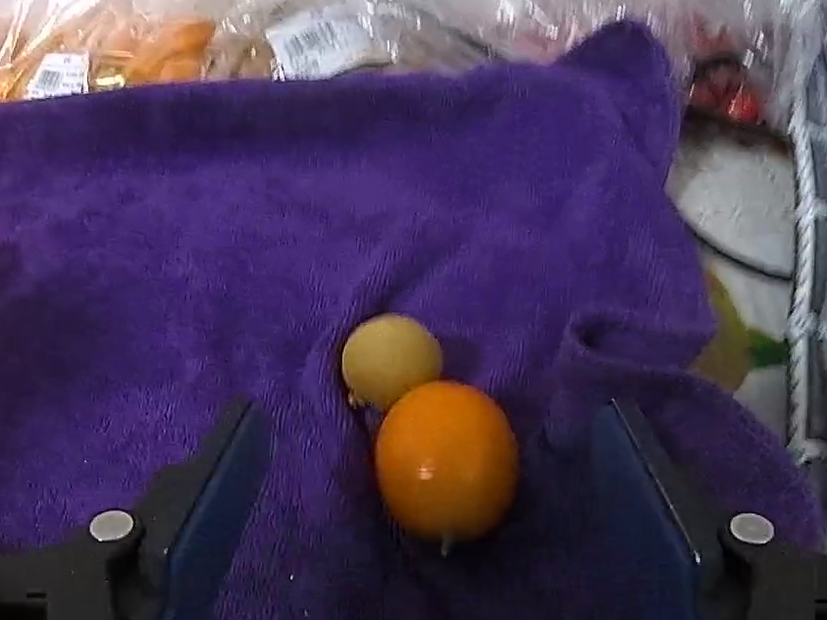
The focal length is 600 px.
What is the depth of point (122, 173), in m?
0.243
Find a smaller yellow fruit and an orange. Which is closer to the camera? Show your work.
Smaller yellow fruit: at (388, 357), depth ≈ 14.7 cm
Orange: at (443, 445), depth ≈ 12.1 cm
Depths: 12.1 < 14.7
Closer: orange
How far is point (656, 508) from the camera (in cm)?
7.7
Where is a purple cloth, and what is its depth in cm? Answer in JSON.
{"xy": [186, 246], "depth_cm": 20.8}
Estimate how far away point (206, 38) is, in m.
0.285
